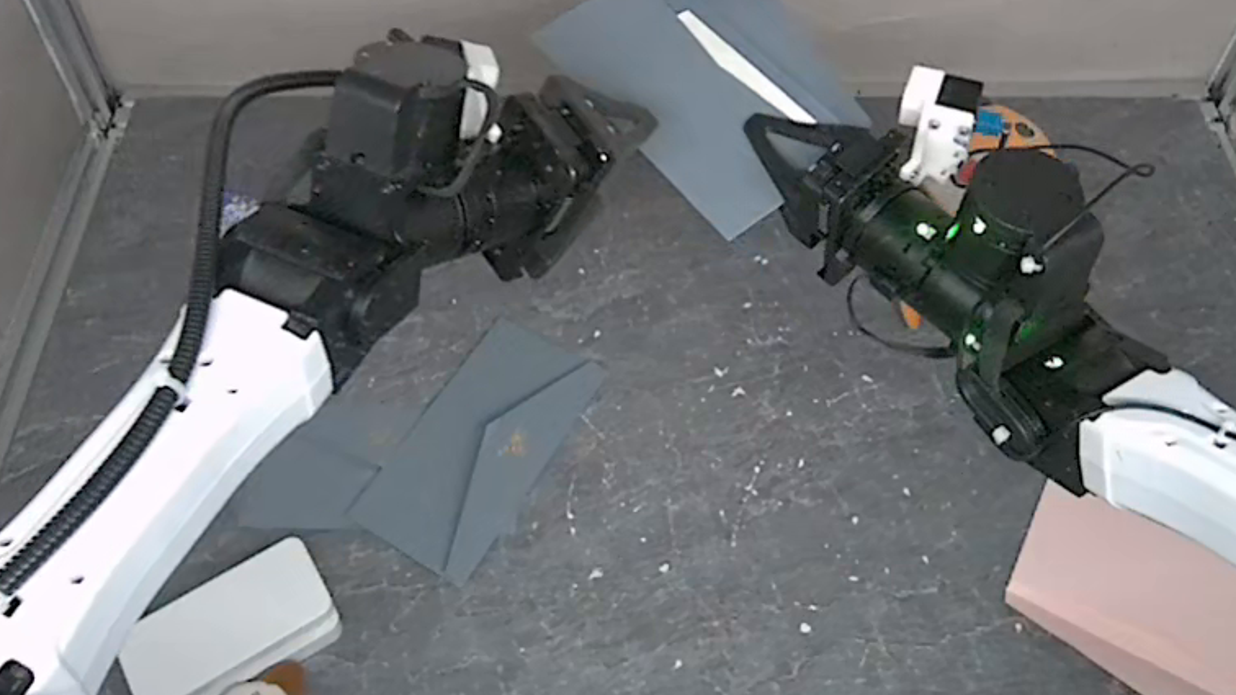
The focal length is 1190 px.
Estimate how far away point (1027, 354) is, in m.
0.657
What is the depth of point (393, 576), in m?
0.912
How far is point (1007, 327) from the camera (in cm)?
62.2
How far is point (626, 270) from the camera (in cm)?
109.5
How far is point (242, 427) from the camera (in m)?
0.501
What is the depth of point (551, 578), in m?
0.911
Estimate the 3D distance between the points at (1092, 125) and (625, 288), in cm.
51.6
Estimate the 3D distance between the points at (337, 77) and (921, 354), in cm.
36.8
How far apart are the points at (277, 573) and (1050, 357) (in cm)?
55.9
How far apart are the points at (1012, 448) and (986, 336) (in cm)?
6.2
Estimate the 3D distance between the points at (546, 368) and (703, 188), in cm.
33.1
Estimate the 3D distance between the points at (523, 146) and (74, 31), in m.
0.718
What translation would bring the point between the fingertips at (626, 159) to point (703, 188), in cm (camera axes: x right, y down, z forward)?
4.8, 1.9, -1.5
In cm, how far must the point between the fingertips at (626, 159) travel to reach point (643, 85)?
6.1
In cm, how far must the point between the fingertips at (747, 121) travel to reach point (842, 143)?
6.8
